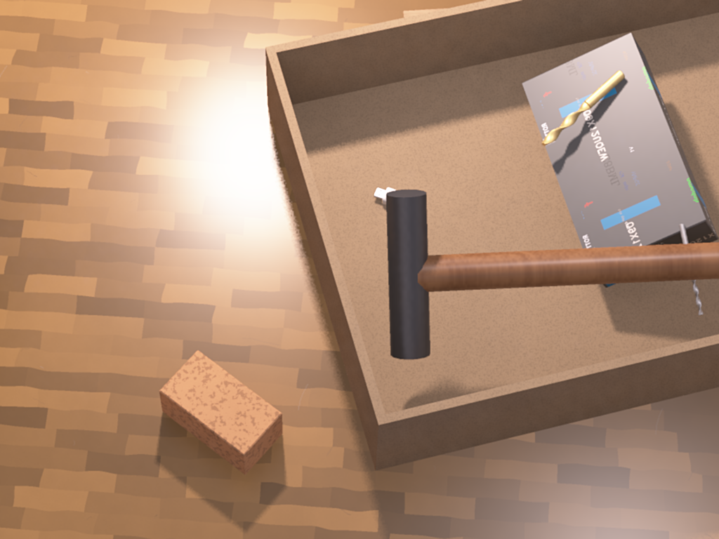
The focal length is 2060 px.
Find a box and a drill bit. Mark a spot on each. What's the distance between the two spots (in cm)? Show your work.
Box: pixel (618, 152), depth ~ 143.8 cm
Drill bit: pixel (585, 106), depth ~ 144.7 cm
Difference in the image plane ~ 4.0 cm
Depth difference = 144.7 - 143.8 = 0.9 cm
Distance = sqrt(difference in the image plane**2 + depth difference**2) = sqrt(4.0**2 + 0.9**2) = 4.1 cm
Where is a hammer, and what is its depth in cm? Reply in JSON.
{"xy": [509, 269], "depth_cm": 136.1}
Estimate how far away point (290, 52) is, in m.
1.455
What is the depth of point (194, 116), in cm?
151.2
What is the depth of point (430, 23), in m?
1.470
